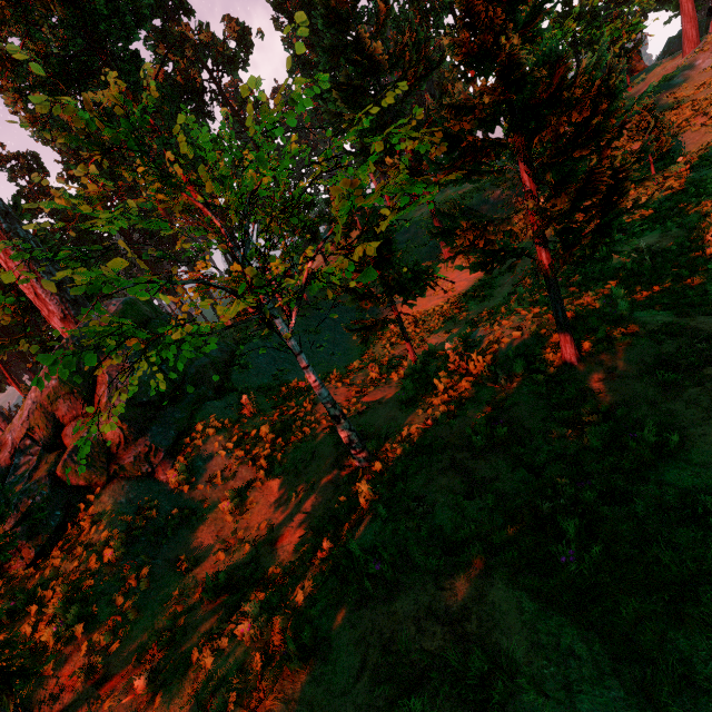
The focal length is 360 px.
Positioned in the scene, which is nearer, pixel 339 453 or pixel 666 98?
pixel 339 453

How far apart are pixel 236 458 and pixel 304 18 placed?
8.95 metres

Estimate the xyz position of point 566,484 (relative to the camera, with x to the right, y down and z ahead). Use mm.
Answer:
(2663, 1623, 4496)

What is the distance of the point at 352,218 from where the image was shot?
37.1ft

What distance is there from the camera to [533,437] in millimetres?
5715

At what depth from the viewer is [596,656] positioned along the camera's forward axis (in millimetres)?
3055

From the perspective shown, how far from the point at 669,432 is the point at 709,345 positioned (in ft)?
6.15

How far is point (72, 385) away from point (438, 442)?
10.7m

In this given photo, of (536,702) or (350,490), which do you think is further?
(350,490)

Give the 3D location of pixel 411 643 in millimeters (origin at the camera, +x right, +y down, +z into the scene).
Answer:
(570, 2977, 3686)

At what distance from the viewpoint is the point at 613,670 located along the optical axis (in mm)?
2936

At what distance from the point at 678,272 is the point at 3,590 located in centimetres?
1658

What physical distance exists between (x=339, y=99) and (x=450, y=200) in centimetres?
1494

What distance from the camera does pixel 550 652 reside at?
124 inches

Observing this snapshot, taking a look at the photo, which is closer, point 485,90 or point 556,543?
point 556,543

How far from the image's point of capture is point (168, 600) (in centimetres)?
668

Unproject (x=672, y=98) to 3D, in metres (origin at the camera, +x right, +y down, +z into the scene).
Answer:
(19.13, -15.57, 21.52)

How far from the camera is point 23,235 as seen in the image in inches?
530

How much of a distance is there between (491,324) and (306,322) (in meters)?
12.0

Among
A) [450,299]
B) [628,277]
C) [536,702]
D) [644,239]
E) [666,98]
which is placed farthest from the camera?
[666,98]

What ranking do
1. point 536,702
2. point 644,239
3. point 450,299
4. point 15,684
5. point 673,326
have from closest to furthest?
point 536,702 → point 15,684 → point 673,326 → point 644,239 → point 450,299

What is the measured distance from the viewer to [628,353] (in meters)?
6.16

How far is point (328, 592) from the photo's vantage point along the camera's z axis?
4746mm
